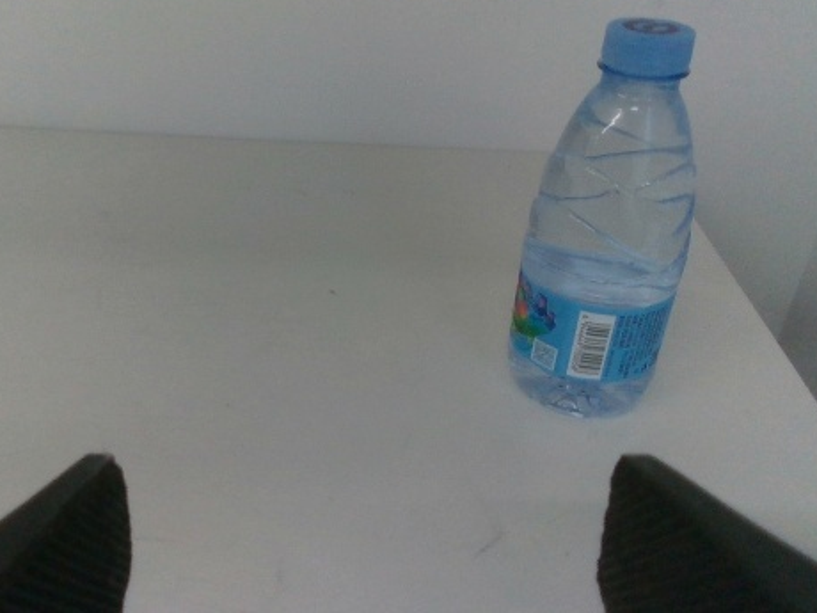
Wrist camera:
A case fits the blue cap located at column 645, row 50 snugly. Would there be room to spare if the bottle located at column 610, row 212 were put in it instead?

no

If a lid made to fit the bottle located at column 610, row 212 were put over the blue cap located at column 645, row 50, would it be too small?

no

